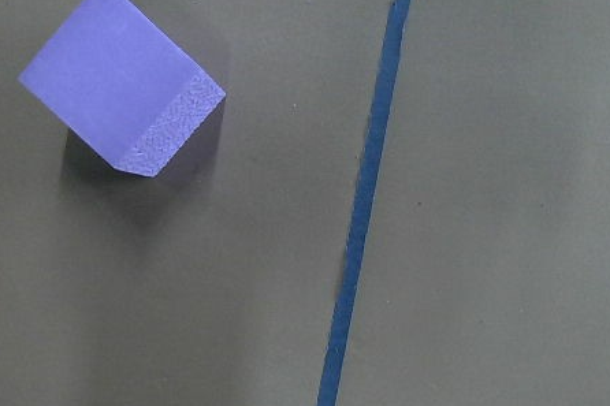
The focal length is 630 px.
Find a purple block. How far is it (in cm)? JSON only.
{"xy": [119, 70], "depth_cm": 27.9}
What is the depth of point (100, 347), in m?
0.349
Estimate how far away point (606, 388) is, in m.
0.341
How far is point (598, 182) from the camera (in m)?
0.334
